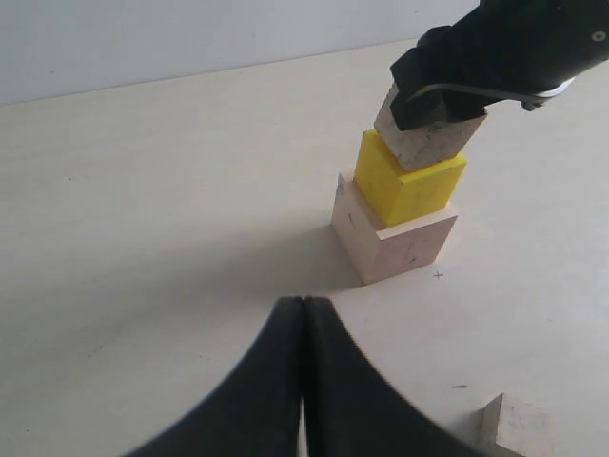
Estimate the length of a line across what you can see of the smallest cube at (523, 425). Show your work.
True size ~ 5.0 cm
Endpoints: (481, 425), (551, 425)
Size in pixels = 551 - 481 = 70 px
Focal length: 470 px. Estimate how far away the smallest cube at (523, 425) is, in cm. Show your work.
Distance from the camera = focal length * true size / size in pixels = 470 * 5.0 / 70 = 33.6 cm
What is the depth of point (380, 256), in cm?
41.0
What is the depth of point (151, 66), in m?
0.606
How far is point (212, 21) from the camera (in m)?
0.588
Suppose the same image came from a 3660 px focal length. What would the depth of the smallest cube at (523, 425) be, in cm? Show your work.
Distance from the camera = focal length * true size / size in pixels = 3660 * 5.0 / 70 = 261.4 cm
